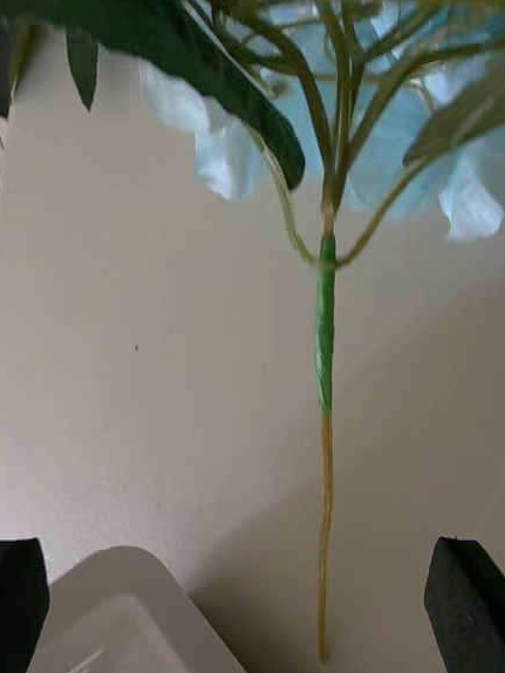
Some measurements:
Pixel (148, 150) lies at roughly 20.2 cm from the camera.
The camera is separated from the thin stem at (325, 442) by 17.7 cm.
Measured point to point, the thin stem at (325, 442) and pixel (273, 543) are 5.7 cm apart.
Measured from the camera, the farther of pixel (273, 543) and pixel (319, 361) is pixel (273, 543).
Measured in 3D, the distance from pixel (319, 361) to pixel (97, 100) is 16.2 cm.
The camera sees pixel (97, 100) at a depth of 21.3 cm.
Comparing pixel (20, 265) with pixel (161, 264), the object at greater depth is pixel (20, 265).
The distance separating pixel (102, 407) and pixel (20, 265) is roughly 10.3 cm.
